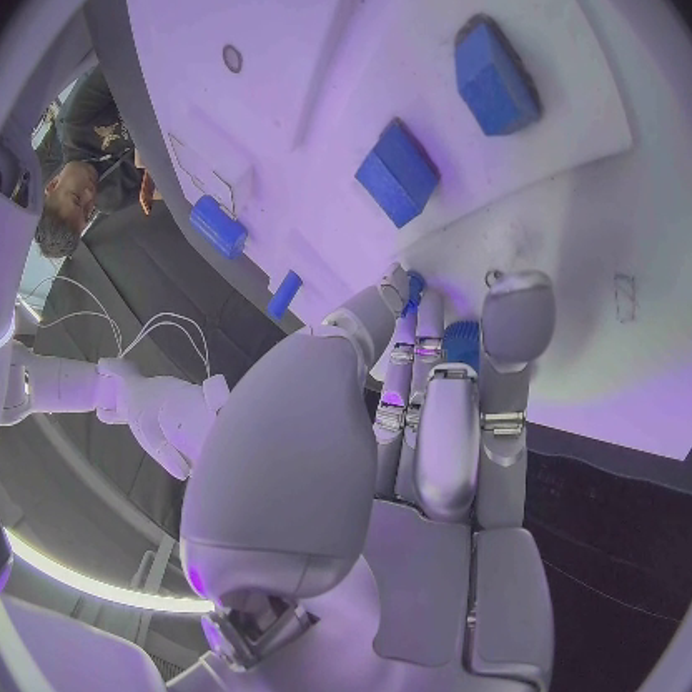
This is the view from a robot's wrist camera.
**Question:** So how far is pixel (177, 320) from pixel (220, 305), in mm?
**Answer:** Roughly 259 mm in a straight line.

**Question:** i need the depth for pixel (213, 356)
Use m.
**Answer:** Roughly 1.101 m from the viewpoint.

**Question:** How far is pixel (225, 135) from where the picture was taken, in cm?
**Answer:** Maybe 11.4 cm.

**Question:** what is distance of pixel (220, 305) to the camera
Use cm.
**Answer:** Maybe 116.9 cm.

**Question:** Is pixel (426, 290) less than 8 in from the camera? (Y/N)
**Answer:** Y

